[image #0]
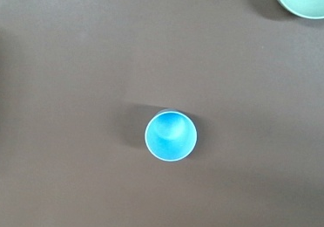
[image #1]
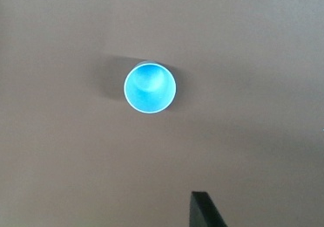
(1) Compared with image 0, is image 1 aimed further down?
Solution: Yes
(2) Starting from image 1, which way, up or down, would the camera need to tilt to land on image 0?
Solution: Up
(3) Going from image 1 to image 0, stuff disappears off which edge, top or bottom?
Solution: Bottom
